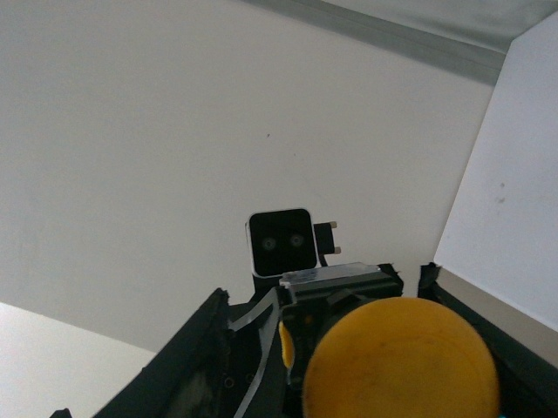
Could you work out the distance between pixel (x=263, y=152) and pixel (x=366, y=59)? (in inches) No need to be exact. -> 12in
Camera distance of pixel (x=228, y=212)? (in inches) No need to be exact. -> 31in
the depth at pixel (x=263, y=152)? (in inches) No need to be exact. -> 30in
